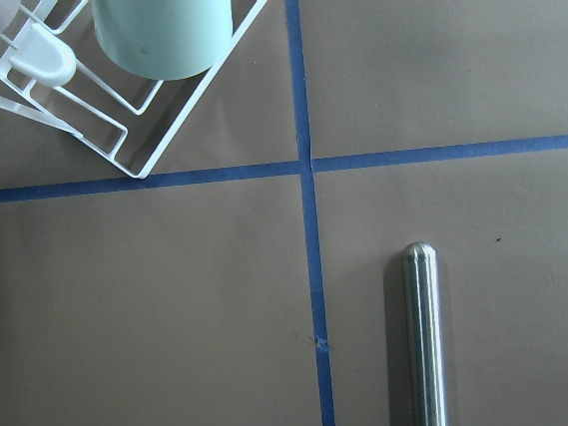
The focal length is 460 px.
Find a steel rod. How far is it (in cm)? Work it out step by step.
Position in the image: (426, 359)
Edge pixels: (409, 362), (443, 360)
Apparent size = sqrt((443 - 409)^2 + (362 - 360)^2) = 34 px
True size: about 2.4 cm
Depth = focal length * true size / apparent size = 460 * 2.4 / 34 = 32.5 cm
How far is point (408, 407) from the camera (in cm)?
35.4
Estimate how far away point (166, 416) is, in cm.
36.1
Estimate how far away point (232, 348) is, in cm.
35.6
